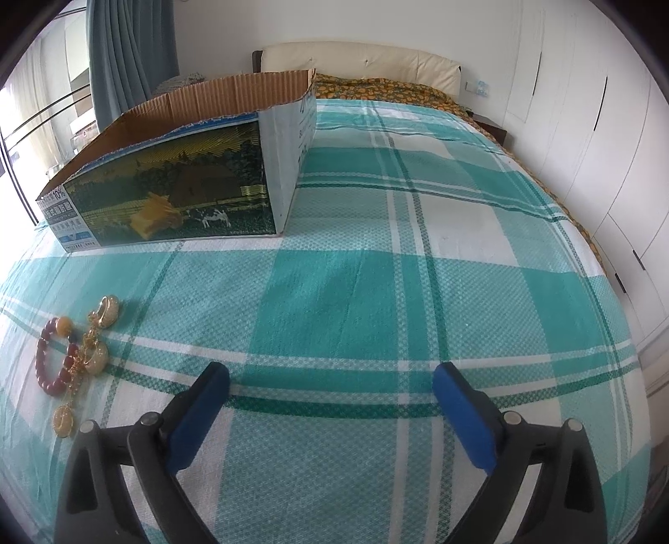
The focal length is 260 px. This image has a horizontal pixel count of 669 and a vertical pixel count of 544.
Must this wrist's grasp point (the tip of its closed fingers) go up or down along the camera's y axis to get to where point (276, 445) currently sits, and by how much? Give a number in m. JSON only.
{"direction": "down", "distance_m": 0.029}

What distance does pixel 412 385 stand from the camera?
10.8 cm

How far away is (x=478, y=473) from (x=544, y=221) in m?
0.244

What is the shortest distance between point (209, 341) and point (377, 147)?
0.875 ft

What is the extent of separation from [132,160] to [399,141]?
294 millimetres

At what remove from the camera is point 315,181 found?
0.211 m

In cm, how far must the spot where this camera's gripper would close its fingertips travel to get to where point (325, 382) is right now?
2.0

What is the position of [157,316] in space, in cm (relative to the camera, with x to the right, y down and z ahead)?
(-10.4, 1.6, 12.9)

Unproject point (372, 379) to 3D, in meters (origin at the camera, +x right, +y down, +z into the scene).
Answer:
(0.019, 0.041, 0.111)

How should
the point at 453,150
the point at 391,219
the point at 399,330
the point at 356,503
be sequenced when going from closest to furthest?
the point at 356,503 < the point at 399,330 < the point at 391,219 < the point at 453,150

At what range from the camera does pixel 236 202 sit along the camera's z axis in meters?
0.145

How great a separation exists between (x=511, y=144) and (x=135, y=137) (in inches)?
107.30

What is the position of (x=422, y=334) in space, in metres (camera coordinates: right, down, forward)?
(0.047, 0.023, 0.124)

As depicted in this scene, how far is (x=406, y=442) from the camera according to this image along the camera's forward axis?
9.2cm

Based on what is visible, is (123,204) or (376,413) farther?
(123,204)

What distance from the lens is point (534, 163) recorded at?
1.454 meters

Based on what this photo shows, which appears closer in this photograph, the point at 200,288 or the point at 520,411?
the point at 520,411

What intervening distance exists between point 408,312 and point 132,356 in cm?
15.9

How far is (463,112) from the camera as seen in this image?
143.2cm

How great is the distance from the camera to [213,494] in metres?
0.075

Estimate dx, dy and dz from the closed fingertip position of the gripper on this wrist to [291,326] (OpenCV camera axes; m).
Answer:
(-0.020, -0.018, -0.002)

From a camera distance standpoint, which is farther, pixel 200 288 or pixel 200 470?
pixel 200 288

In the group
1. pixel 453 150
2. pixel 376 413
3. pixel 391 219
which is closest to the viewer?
pixel 376 413

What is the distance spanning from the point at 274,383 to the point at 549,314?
178mm

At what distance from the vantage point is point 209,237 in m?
0.167

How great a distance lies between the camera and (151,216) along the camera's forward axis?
148 millimetres

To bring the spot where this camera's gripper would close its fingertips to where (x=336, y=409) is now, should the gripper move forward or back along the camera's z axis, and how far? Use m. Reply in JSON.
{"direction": "back", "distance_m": 0.027}
